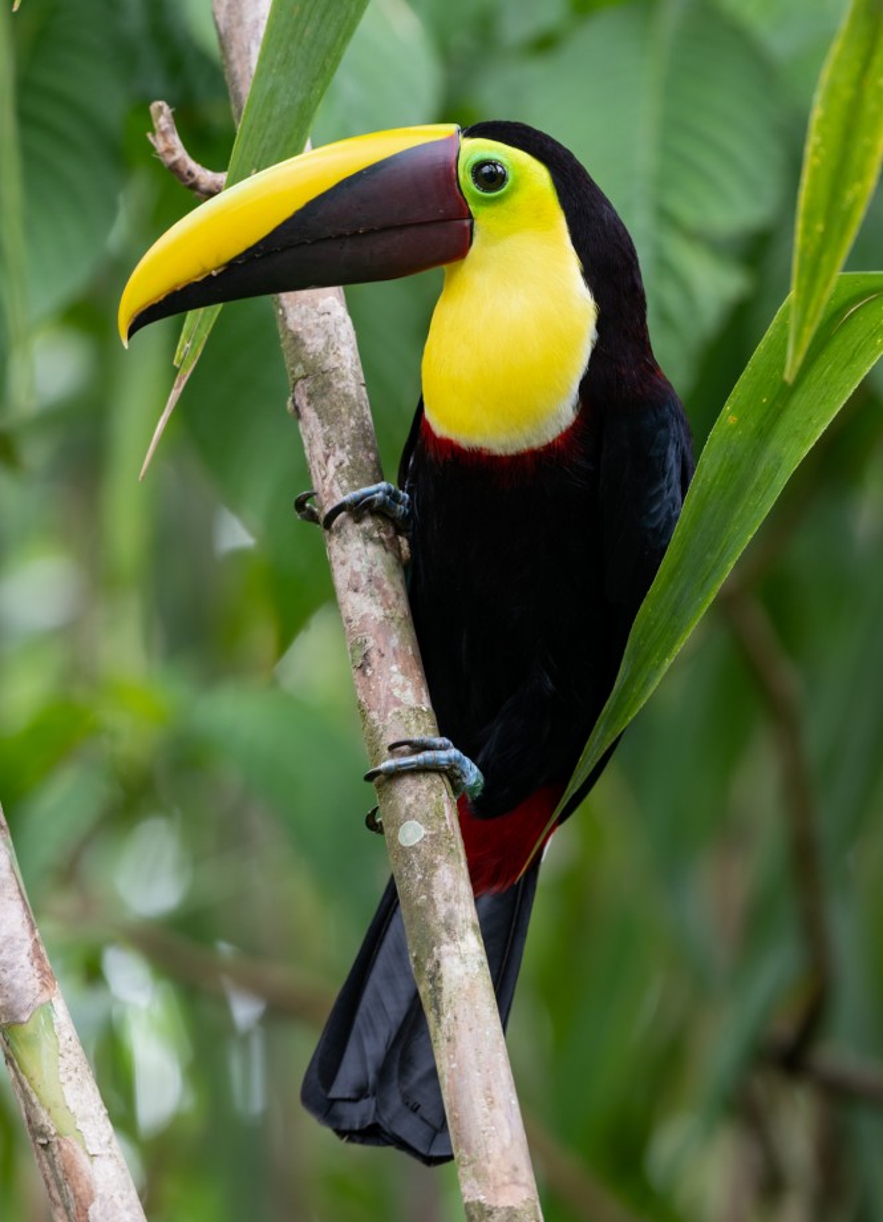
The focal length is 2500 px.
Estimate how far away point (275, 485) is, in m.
1.123
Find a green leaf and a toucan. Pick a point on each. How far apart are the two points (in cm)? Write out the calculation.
Green leaf: at (740, 488), depth ≈ 85.2 cm
Toucan: at (470, 512), depth ≈ 109.1 cm
Offset across the image ≈ 8.9 cm
Depth offset = 109.1 - 85.2 = 23.9 cm
Total distance = sqrt(offset across the image^2 + depth offset^2) = sqrt(8.9^2 + 23.9^2) = 25.5 cm
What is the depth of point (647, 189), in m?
1.152
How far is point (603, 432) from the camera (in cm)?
107.8
